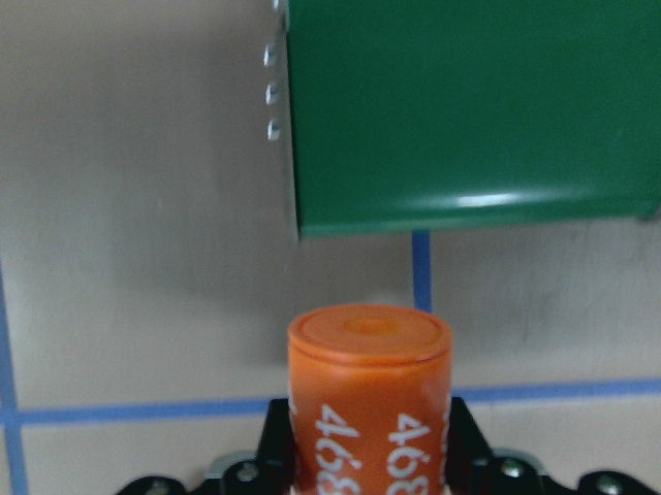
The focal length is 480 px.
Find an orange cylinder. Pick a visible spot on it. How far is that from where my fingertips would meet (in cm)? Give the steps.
Where the fingertips would meet: at (370, 420), depth ≈ 16.0 cm
Orange cylinder: at (370, 363), depth ≈ 11.2 cm
Forward = object depth - fingertip depth = 11.2 - 16.0 = -4.8 cm
Right of the fingertips ≈ -0.4 cm
Down from the fingertips ≈ -3.1 cm
Total distance = √(forward² + right² + down²) = √((-4.8)² + (-0.4)² + (-3.1)²) = 5.7 cm
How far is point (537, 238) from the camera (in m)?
0.266
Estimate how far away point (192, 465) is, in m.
0.278
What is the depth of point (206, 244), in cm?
26.4
